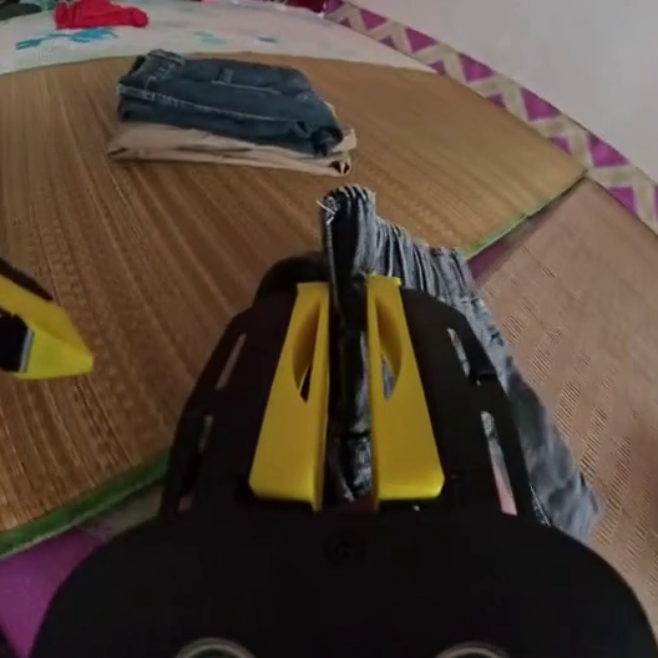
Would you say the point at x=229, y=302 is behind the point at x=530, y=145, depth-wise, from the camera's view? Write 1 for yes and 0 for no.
0
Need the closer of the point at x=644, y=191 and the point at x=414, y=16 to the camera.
point at x=644, y=191
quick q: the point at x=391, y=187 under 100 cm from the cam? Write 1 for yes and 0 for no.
1
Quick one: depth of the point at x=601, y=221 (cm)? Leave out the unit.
104.9
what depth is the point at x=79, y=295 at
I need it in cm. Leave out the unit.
36.7
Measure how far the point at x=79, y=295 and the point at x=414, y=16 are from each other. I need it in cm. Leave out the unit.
245.6
